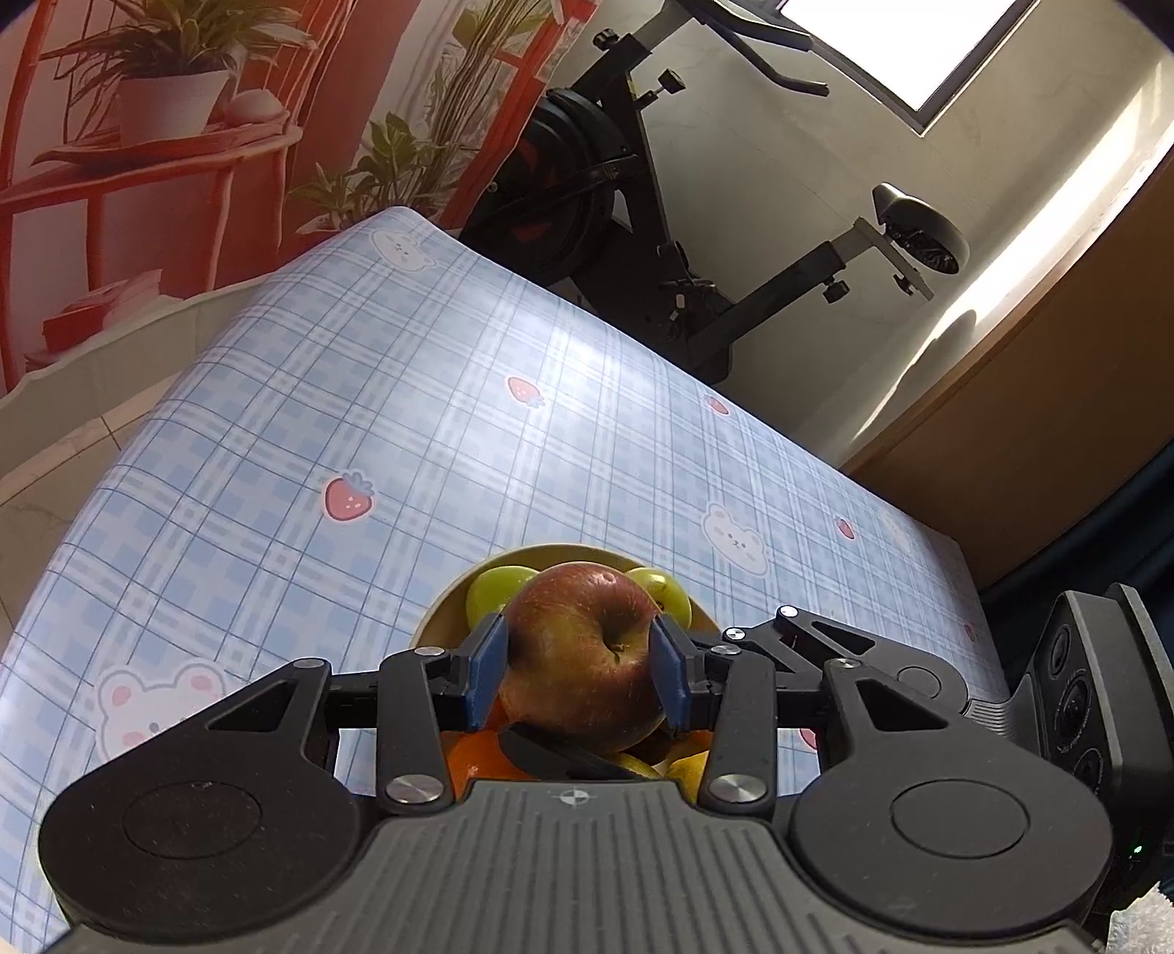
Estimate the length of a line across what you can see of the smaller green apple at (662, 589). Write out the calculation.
Actual size ≈ 3.6 cm
Endpoints: (640, 567), (691, 619)
Size in the image = √((691 - 640)² + (619 - 567)²) = 73 px
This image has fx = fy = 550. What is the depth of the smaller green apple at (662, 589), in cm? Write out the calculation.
Distance from the camera = focal length · actual size / size in the image = 550 · 3.6 / 73 = 27.1 cm
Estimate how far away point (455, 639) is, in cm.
21.9
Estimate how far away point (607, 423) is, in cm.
39.6
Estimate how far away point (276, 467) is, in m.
0.24
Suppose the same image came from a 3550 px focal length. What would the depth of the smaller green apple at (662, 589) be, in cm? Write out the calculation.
Distance from the camera = focal length · actual size / size in the image = 3550 · 3.6 / 73 = 175.1 cm
